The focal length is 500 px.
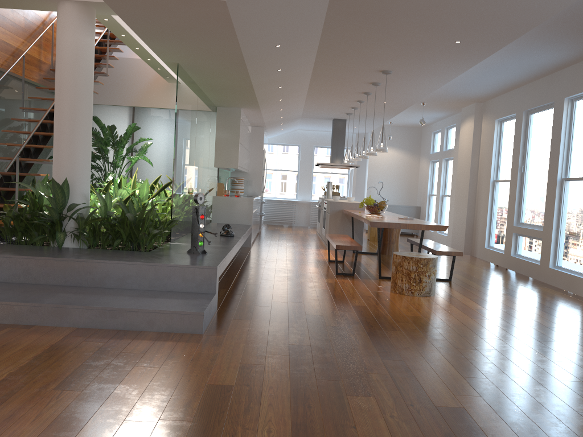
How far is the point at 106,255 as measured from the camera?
4.29m

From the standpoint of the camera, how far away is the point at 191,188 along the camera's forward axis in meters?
6.40

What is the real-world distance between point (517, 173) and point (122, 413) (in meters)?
6.76

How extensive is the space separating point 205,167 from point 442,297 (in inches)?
156

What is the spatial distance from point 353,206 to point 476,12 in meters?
4.76

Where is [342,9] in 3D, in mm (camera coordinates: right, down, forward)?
(422, -1728, 4180)

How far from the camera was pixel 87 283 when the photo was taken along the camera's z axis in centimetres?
402

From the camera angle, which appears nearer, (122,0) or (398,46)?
(122,0)

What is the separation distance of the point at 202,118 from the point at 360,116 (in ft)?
13.9

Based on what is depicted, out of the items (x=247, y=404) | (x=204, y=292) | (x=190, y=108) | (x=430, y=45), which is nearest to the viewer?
(x=247, y=404)

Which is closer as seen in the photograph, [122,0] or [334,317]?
[122,0]

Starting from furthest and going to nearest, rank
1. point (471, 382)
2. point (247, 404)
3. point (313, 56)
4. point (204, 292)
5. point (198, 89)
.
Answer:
point (198, 89)
point (313, 56)
point (204, 292)
point (471, 382)
point (247, 404)

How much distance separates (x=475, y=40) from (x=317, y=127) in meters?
7.64

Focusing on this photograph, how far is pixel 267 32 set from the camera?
14.3ft

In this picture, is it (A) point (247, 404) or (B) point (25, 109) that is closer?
(A) point (247, 404)

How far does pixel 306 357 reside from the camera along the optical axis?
3.11 metres

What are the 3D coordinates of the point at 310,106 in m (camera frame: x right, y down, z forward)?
(0.35, -2.06, 9.28)

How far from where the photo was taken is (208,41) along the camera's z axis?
443 centimetres

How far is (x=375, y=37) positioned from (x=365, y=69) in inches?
52.6

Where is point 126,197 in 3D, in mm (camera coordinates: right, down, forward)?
(-1827, -237, 5596)

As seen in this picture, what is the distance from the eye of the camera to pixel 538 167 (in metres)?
6.95

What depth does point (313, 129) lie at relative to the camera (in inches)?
507

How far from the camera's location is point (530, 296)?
551 centimetres
